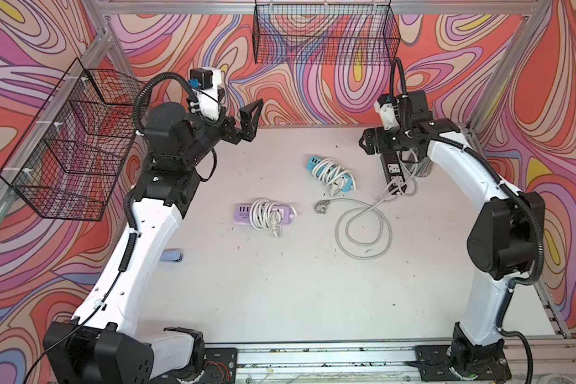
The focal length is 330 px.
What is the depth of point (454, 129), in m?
0.66
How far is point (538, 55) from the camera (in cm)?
95.7
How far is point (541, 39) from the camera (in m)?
0.92
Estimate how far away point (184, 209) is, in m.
0.54
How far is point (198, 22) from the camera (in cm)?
96.5
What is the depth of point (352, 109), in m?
1.21
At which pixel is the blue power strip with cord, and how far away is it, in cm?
(339, 180), 99.6 cm
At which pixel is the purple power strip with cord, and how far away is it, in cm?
(262, 213), 92.5 cm
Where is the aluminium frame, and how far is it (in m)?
(531, 7), 0.910 m
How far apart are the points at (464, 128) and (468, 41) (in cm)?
34.5
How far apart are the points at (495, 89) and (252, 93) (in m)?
0.82
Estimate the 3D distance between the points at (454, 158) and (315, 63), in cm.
61.9
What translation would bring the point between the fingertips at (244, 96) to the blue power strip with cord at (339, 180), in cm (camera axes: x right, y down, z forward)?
23.2, 19.2, 31.0
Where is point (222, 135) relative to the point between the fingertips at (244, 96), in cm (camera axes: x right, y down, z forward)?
-3.0, 8.5, -6.2
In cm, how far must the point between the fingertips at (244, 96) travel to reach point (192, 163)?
18.9
